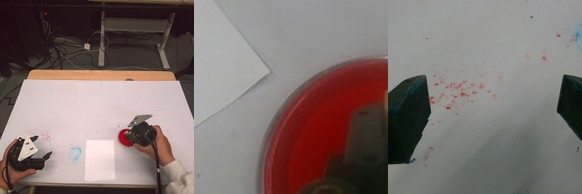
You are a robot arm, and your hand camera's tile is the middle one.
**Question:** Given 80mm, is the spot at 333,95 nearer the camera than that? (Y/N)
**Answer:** N

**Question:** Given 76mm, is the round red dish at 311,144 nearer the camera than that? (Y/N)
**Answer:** N

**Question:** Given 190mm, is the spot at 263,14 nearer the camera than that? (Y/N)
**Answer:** Y

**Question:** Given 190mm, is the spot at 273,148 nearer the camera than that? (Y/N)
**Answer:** Y

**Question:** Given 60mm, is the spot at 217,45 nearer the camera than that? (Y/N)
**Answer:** N

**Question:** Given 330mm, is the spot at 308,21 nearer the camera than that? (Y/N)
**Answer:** Y

